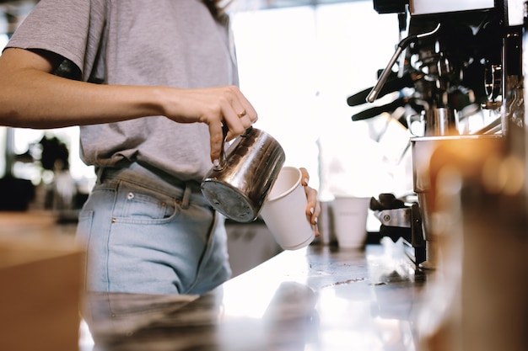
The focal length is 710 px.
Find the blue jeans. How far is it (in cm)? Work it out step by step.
Location: (151, 236)
Edges: (83, 209), (230, 269)
Size in the image = sqrt((230 - 83)^2 + (269 - 209)^2) = 159 px
Physical size ≈ 20.8 cm
Depth = focal length * physical size / size in the image = 710 * 20.8 / 159 = 92.9 cm
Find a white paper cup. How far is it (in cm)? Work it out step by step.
Location: (288, 211)
Edges: (283, 167), (292, 249)
Size in the image = sqrt((292 - 283)^2 + (249 - 167)^2) = 82 px
Physical size ≈ 11.2 cm
Depth = focal length * physical size / size in the image = 710 * 11.2 / 82 = 97.0 cm
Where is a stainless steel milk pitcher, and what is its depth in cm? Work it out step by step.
Location: (244, 175)
Edges: (222, 213), (269, 135)
Size in the image = sqrt((269 - 222)^2 + (213 - 135)^2) = 91 px
Physical size ≈ 10.3 cm
Depth = focal length * physical size / size in the image = 710 * 10.3 / 91 = 80.4 cm
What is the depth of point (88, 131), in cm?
95.8
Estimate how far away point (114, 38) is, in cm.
94.5
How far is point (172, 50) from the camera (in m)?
0.98
